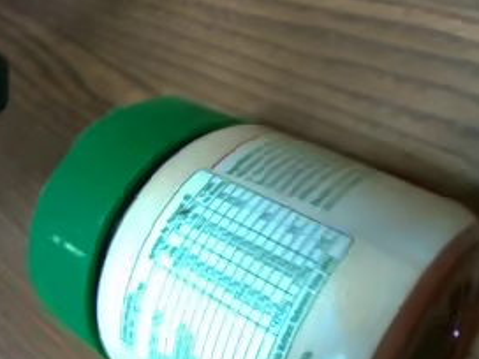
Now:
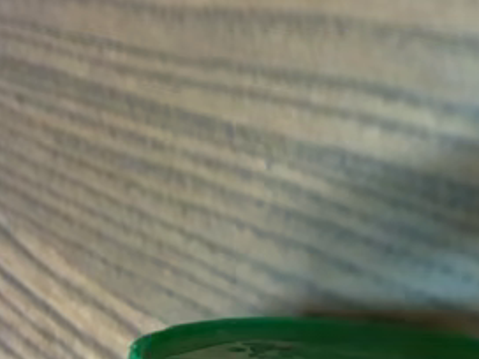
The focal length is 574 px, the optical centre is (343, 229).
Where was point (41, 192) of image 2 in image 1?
[199, 64]
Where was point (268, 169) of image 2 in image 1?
[405, 17]
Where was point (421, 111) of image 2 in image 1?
out of view
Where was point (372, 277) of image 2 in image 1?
out of view
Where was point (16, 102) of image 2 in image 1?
out of view
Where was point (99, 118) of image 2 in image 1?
out of view
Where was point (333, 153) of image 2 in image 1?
out of view
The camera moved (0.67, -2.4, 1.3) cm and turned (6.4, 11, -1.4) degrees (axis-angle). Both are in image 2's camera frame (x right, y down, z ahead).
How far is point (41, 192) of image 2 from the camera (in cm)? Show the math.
Same point in image 1: (199, 64)
Lens distortion: small
With the camera's turn undone = (199, 64) rotated by (-6.4, -11, 1.4) degrees = (84, 118)
Shift in y = 118 - 192 = -74 px
Pixels from centre = 118 - 229 = -111 px
Depth = (focal length · move down - pixels from centre · move ahead) / shift = (574 · (-2.4) - (-111) · 1.3) / (-74) = (-1377.6 - (-144.3)) / (-74) = -1233.3 / (-74) = 16.7 cm
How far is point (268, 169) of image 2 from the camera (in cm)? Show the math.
Same point in image 1: (405, 17)
Lens distortion: small
With the camera's turn undone = (405, 17) rotated by (-6.4, -11, 1.4) degrees = (298, 88)
Shift in y = 88 - 169 = -81 px
Pixels from centre = 88 - 229 = -141 px
Depth = (focal length · move down - pixels from centre · move ahead) / shift = (574 · (-2.4) - (-141) · 1.3) / (-81) = (-1377.6 - (-183.3)) / (-81) = -1194.3 / (-81) = 14.7 cm
